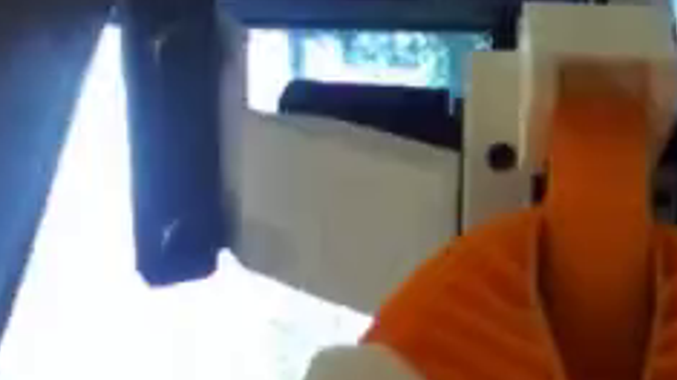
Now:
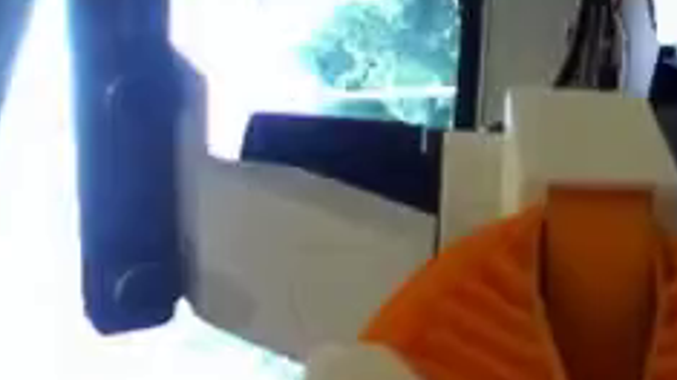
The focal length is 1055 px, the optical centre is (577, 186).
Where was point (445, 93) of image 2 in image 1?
hidden
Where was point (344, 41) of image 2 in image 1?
hidden
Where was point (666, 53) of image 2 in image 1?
out of view
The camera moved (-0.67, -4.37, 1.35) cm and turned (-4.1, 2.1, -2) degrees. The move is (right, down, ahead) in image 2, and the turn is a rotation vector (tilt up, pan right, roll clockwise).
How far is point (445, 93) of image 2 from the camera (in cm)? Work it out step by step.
In image 1: hidden, so can't triangulate
Depth ≈ 336.1 cm
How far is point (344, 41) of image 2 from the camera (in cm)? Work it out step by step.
In image 1: hidden, so can't triangulate
Depth ≈ 338.1 cm
